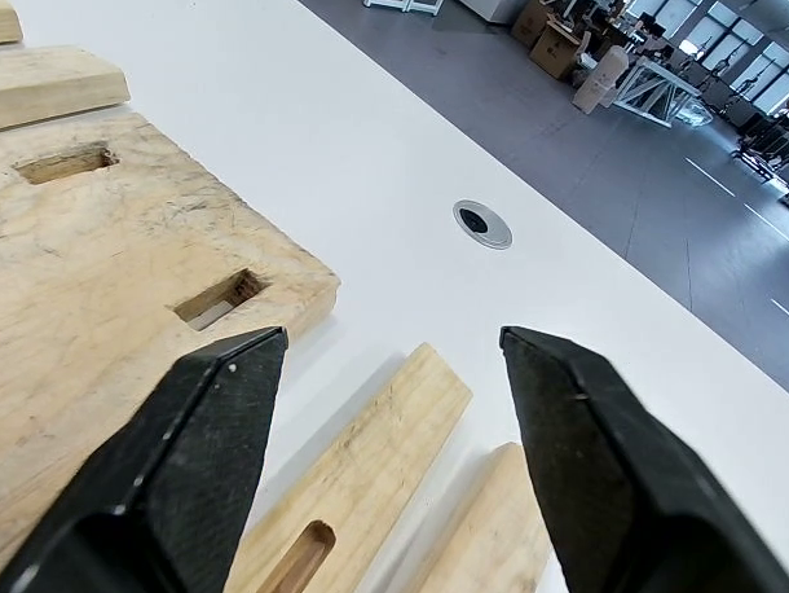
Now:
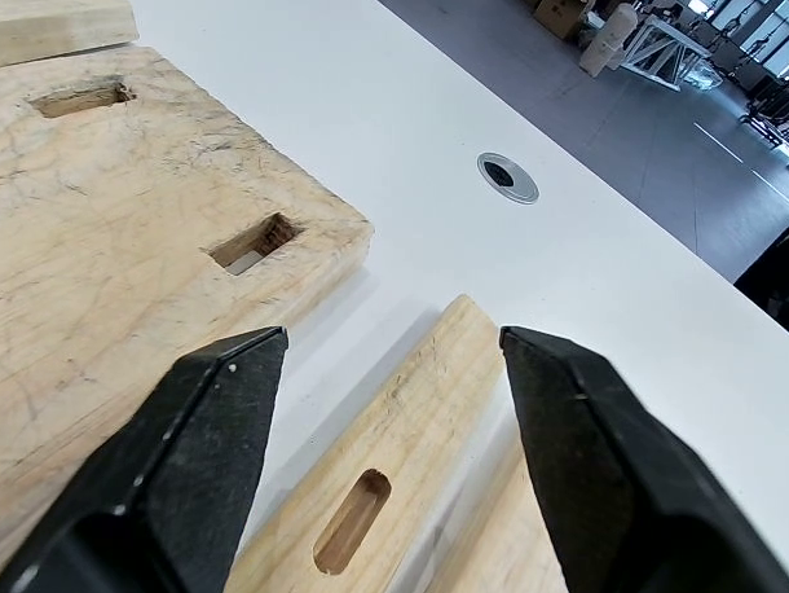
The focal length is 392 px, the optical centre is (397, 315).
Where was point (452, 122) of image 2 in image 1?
[430, 170]
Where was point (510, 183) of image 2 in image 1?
[484, 229]
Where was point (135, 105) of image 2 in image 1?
[117, 169]
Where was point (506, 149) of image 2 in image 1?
[482, 196]
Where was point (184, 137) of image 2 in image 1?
[161, 199]
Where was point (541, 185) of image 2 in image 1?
[515, 230]
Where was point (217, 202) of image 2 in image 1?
[187, 260]
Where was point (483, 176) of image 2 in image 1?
[457, 223]
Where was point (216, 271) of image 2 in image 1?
[180, 327]
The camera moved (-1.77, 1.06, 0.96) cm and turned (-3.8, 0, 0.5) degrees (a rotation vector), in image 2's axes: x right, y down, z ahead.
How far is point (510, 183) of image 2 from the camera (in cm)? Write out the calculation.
Same point in image 1: (484, 229)
Lens distortion: small
Without the rotation = (484, 229) rotated by (3.8, 0, -0.5) degrees = (485, 201)
Disparity in x = 485 − 510 = -25 px
Pixels from centre = 485 − 397 = 88 px
Depth = (focal length × move right − pixels from centre × move ahead) ÷ disparity = (392 × (-1.77) − 88 × 0.96) ÷ (-25) = (-693.84 − 84.48) ÷ (-25) = -778.32 ÷ (-25) = 31.1 cm
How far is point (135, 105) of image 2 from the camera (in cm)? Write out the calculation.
Same point in image 1: (117, 169)
Lens distortion: small
Without the rotation = (117, 169) rotated by (3.8, 0, -0.5) degrees = (108, 141)
Disparity in y = 141 − 105 = 36 px
Pixels from centre = 141 − 315 = -174 px
Depth = (focal length × move down − pixels from centre × move ahead) ÷ disparity = (392 × 1.06 − (-174) × 0.96) ÷ 36 = (415.52 − (-167.04)) ÷ 36 = 582.56 ÷ 36 = 16.2 cm
